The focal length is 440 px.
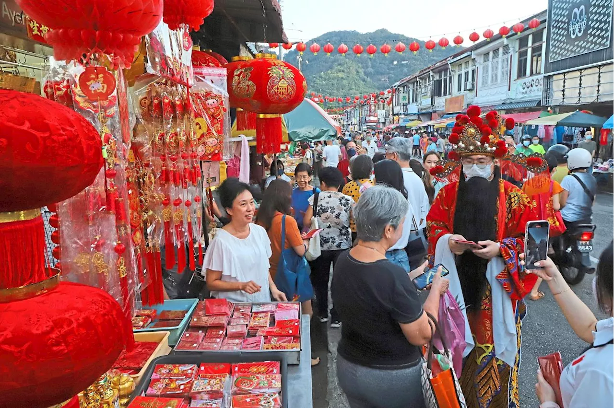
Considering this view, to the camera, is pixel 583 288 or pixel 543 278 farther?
pixel 583 288

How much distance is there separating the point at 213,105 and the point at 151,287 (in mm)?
1199

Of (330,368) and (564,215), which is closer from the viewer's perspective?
(330,368)

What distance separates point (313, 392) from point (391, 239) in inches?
86.3

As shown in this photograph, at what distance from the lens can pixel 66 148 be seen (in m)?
0.83

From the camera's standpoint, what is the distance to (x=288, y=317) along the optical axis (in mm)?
2805

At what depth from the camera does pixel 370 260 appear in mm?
2129

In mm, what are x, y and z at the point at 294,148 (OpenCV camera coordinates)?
(-578, -2531, 20000)

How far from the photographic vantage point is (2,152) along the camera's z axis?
29.4 inches

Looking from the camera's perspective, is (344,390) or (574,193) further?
(574,193)

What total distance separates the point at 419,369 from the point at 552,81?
2079 cm

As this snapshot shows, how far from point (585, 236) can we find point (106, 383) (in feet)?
20.2

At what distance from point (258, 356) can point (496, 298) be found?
1594 mm

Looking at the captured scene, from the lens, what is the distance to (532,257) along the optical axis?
237 cm

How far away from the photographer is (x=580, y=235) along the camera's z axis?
584cm

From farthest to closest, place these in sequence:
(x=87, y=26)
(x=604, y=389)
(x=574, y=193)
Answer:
(x=574, y=193)
(x=604, y=389)
(x=87, y=26)

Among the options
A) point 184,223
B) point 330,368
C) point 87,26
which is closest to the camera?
point 87,26

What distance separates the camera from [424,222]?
15.7 ft

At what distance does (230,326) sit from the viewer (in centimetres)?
270

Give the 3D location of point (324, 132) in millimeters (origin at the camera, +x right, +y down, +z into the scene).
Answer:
(347, -1378, 8477)

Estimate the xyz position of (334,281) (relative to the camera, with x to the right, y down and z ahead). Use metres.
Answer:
(0.14, 0.40, 2.30)

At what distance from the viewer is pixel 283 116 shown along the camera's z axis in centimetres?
865

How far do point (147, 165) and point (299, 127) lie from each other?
21.6ft
